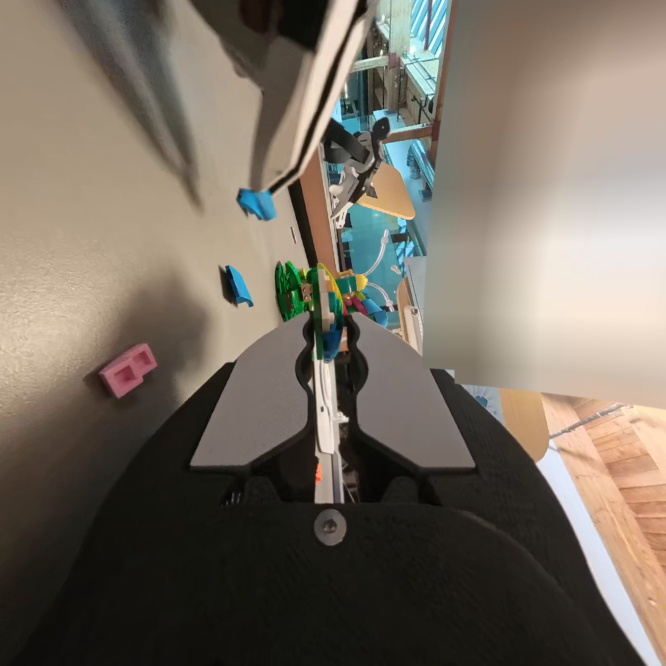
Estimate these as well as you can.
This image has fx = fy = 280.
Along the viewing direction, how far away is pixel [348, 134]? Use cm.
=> 45.3
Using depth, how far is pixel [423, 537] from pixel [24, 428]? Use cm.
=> 7.8
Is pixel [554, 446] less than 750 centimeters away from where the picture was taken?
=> yes
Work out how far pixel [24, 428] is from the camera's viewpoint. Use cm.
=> 5.4
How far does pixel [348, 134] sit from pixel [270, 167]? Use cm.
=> 41.5
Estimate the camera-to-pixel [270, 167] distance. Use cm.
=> 12.5
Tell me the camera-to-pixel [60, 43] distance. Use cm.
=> 7.2
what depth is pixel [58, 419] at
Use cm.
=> 6.1
